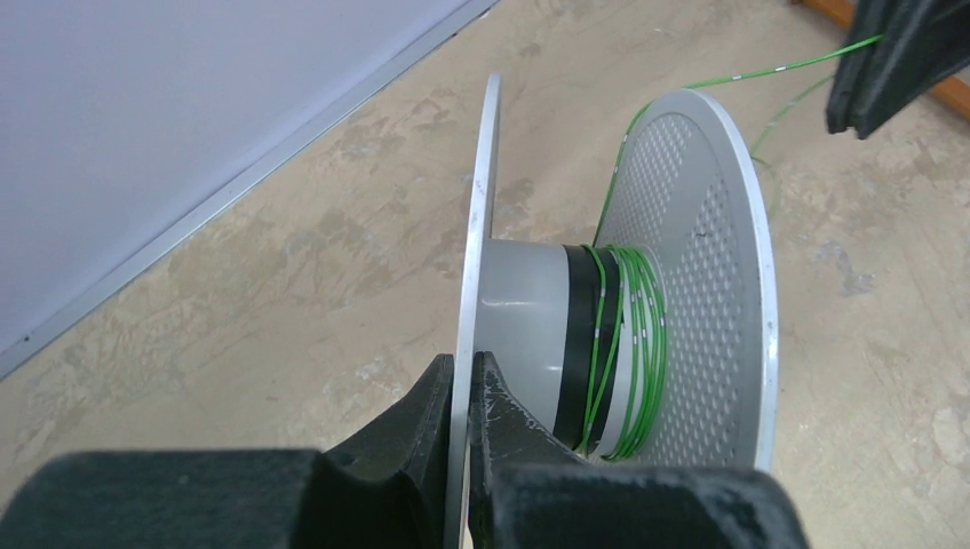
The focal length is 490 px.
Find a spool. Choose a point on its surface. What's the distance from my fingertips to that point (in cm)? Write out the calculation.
Where the fingertips would meet: pixel (466, 362), depth ~ 14.8 cm
Spool: pixel (685, 216), depth ~ 14.9 cm
Ahead = object depth - fingertip depth = 14.9 - 14.8 = 0.1 cm
Right of the fingertips ~ 6.7 cm
Down from the fingertips ~ -4.4 cm
Distance = sqrt(ahead**2 + right**2 + down**2) = sqrt(0.1**2 + 6.7**2 + (-4.4)**2) = 8.0 cm
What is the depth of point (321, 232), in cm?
48.7
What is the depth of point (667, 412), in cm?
14.8
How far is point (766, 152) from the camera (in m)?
0.473
